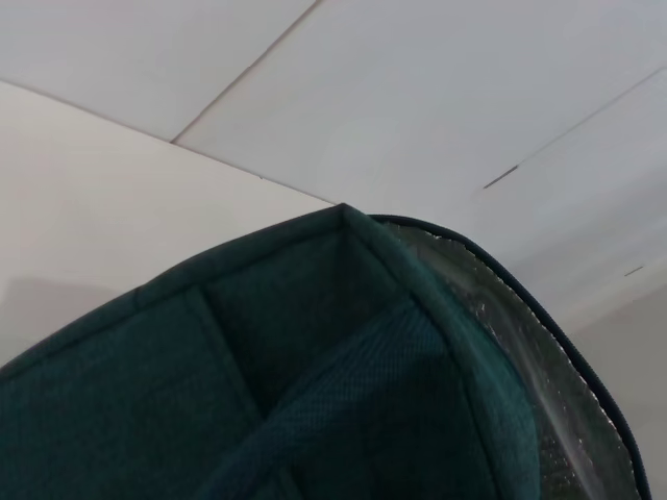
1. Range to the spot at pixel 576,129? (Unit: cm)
It's about 67.5 cm away.
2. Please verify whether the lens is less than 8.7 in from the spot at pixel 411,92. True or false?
false
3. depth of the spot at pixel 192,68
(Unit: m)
Maybe 0.417 m.
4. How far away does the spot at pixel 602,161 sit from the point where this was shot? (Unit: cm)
Estimated at 76.9 cm.
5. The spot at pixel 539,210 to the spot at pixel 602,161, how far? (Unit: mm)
Best guess: 102 mm.
